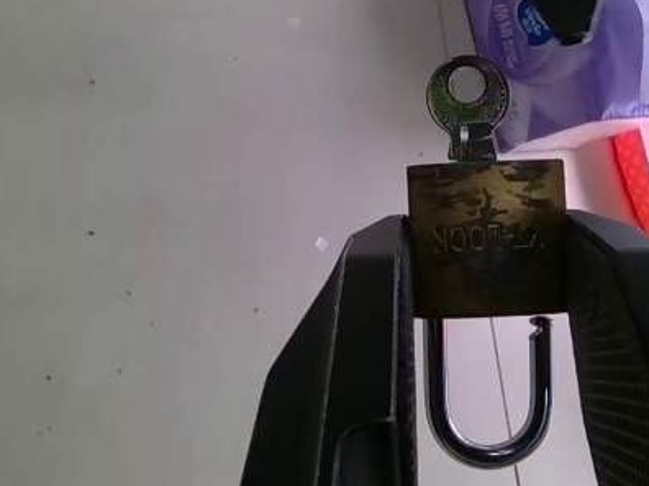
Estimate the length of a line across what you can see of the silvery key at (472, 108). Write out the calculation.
Actual span ≈ 1.3 cm
Opposite edges: (428, 108), (507, 108)
Span in pixels = 507 - 428 = 79 px
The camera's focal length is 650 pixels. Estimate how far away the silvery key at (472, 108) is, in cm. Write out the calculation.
Distance = focal length · actual span / span in pixels = 650 · 1.3 / 79 = 10.7 cm
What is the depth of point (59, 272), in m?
0.191
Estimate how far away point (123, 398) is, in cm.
19.4
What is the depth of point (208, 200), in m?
0.235
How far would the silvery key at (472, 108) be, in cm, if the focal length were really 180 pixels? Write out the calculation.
Distance = focal length · actual span / span in pixels = 180 · 1.3 / 79 = 3.0 cm
